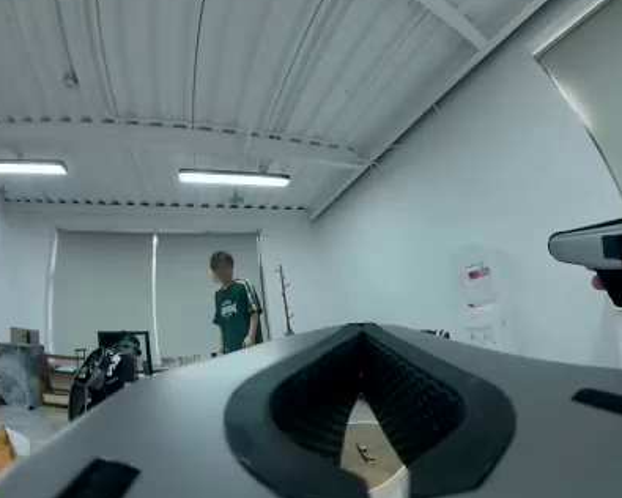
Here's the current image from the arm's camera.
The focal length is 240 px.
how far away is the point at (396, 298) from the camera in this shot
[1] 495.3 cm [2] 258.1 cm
2
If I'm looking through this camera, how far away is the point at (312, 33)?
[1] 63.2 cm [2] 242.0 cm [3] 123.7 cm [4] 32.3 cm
3
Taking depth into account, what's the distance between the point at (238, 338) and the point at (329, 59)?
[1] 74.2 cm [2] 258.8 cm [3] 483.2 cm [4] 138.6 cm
2
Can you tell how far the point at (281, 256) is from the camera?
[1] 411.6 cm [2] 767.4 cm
1
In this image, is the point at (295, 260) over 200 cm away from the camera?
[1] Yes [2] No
1
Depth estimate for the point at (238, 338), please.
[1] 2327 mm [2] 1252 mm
1
